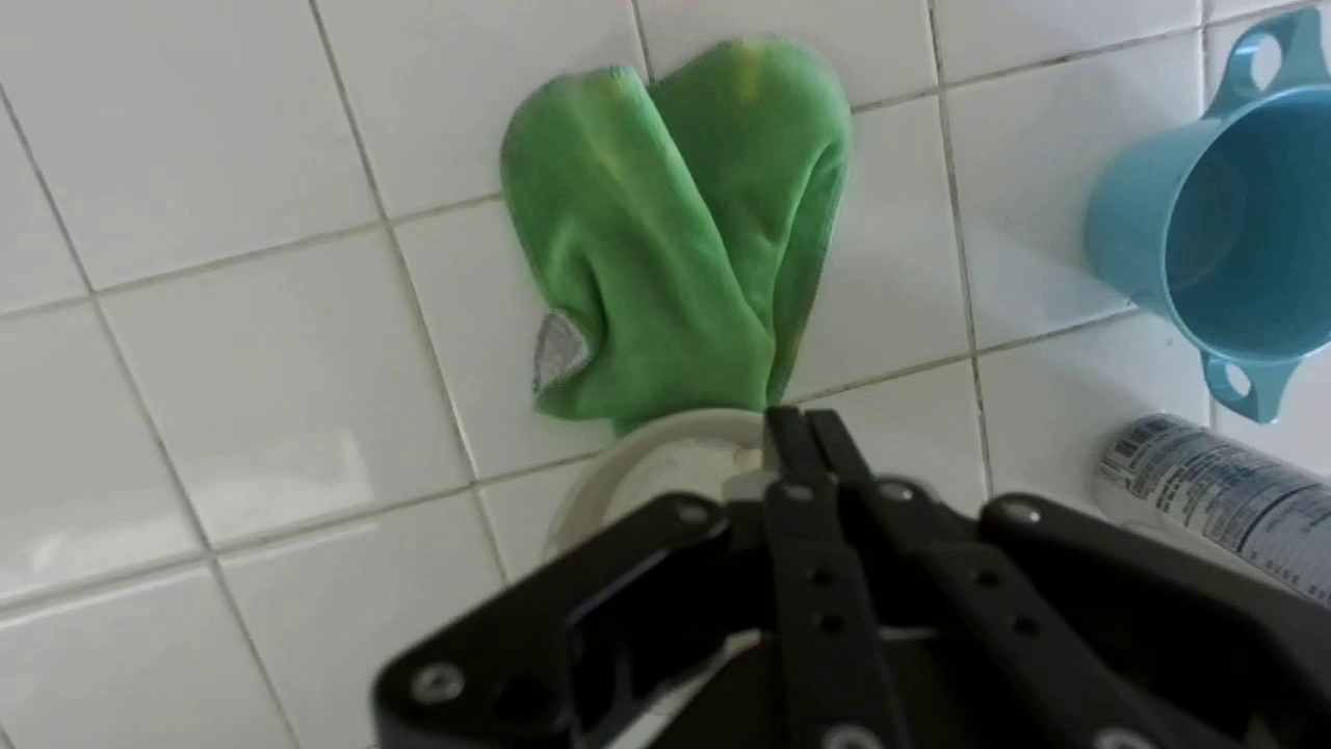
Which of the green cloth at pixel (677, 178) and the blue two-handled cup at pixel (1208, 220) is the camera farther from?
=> The blue two-handled cup is the farther one.
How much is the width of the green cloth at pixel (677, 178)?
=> Looks like 12.0 cm.
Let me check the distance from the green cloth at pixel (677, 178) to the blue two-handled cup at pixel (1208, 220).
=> Straight line: 23.3 cm.
